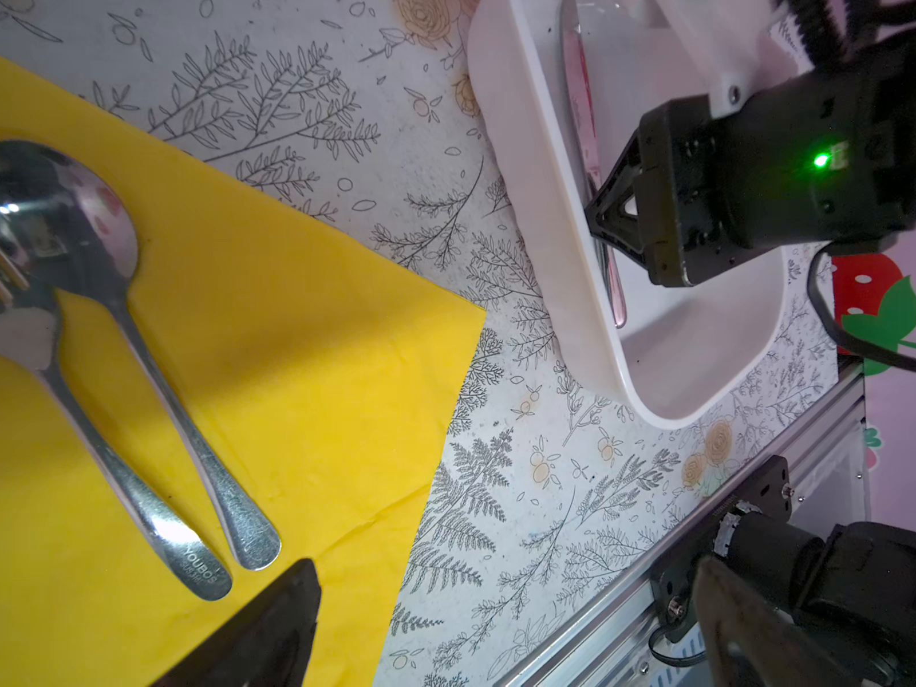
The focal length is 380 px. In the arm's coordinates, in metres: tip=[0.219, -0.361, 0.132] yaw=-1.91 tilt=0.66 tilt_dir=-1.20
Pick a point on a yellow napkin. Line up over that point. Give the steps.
Yellow napkin: at (308, 332)
Going straight down, the gripper lands at: (387, 456)
Offset right in the image: about -0.034 m
Offset up in the image: about 0.058 m
Image right, in the arm's axes = (cos(yaw), sin(yaw)) = (cos(-1.91), sin(-1.91)) = (-0.333, -0.943)
Image up, in the arm's axes = (-sin(yaw), cos(yaw)) = (0.943, -0.333)
Move = offset right * image right + offset up * image up = -0.034 * (-0.333, -0.943) + 0.058 * (0.943, -0.333) = (0.066, 0.013) m
Goal = tip + move = (0.219, -0.361) + (0.066, 0.013) = (0.285, -0.348) m
Length of the move = sqrt(0.066^2 + 0.013^2) = 0.067 m
Lined up to begin with (within 0.02 m)? 0.067 >= 0.02, so no
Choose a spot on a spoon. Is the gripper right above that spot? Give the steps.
Spoon: at (94, 285)
Going straight down, the gripper lands at: (387, 456)
Offset right in the image: about -0.102 m
Offset up in the image: about 0.074 m
Image right, in the arm's axes = (cos(yaw), sin(yaw)) = (cos(-1.91), sin(-1.91)) = (-0.333, -0.943)
Image up, in the arm's axes = (-sin(yaw), cos(yaw)) = (0.943, -0.333)
Move = offset right * image right + offset up * image up = -0.102 * (-0.333, -0.943) + 0.074 * (0.943, -0.333) = (0.104, 0.072) m
Goal = tip + move = (0.219, -0.361) + (0.104, 0.072) = (0.323, -0.289) m
Length of the move = sqrt(0.104^2 + 0.072^2) = 0.126 m
Lined up (within 0.02 m)? 0.126 >= 0.02, so no
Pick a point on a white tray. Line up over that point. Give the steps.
White tray: at (569, 310)
Going straight down, the gripper lands at: (387, 456)
Offset right in the image: about 0.088 m
Offset up in the image: about 0.070 m
Image right, in the arm's axes = (cos(yaw), sin(yaw)) = (cos(-1.91), sin(-1.91)) = (-0.333, -0.943)
Image up, in the arm's axes = (-sin(yaw), cos(yaw)) = (0.943, -0.333)
Move = offset right * image right + offset up * image up = 0.088 * (-0.333, -0.943) + 0.070 * (0.943, -0.333) = (0.037, -0.106) m
Goal = tip + move = (0.219, -0.361) + (0.037, -0.106) = (0.256, -0.467) m
Length of the move = sqrt(0.037^2 + (-0.106)^2) = 0.112 m
Lined up to begin with (within 0.02 m)? 0.112 >= 0.02, so no
